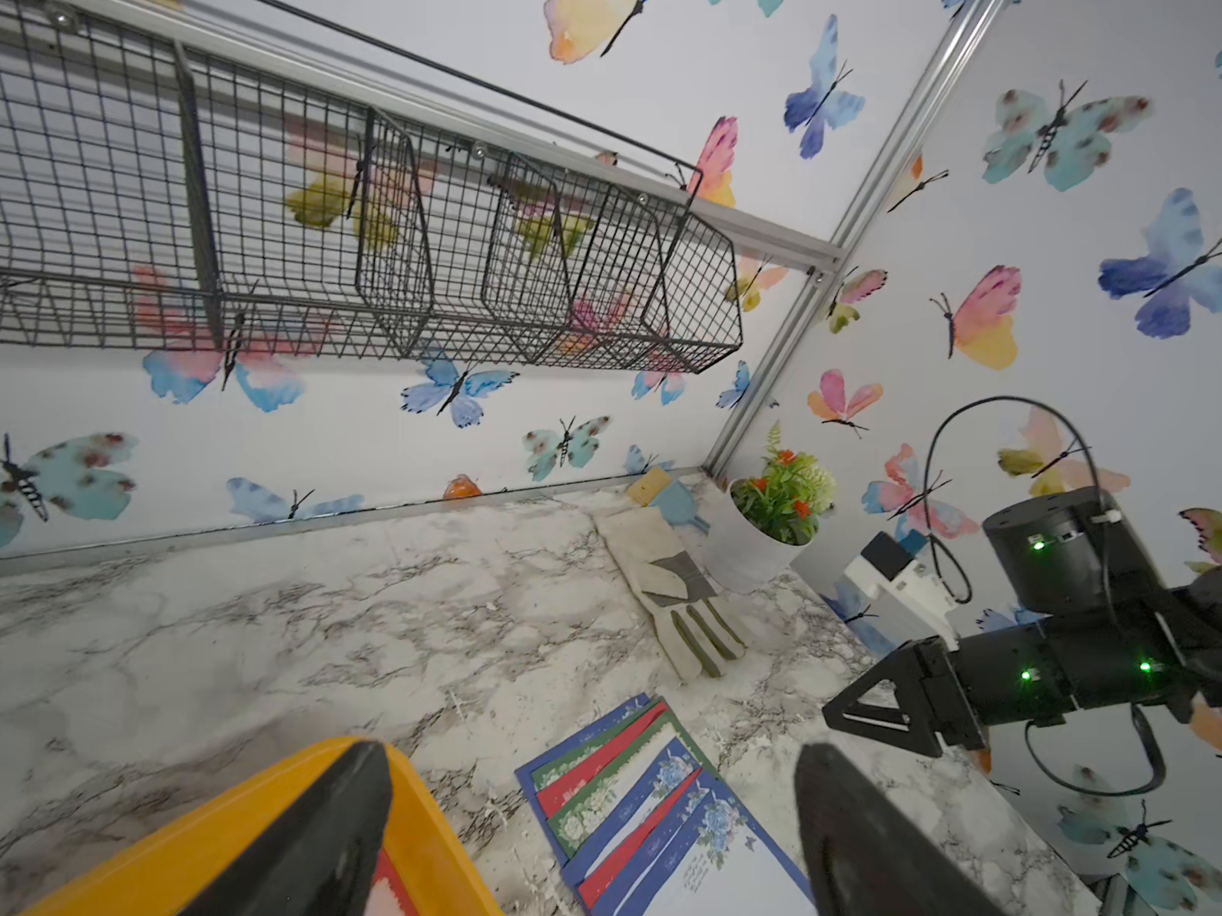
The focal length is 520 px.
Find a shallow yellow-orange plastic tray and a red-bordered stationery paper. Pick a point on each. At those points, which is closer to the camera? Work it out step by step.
Shallow yellow-orange plastic tray: pixel (147, 881), depth ≈ 29.1 cm
Red-bordered stationery paper: pixel (558, 795), depth ≈ 45.2 cm
Comparison: 29.1 < 45.2
Answer: shallow yellow-orange plastic tray
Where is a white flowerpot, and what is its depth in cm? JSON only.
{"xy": [742, 554], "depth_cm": 69.6}
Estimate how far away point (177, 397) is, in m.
0.430
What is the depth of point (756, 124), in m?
0.578
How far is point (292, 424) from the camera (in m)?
0.502
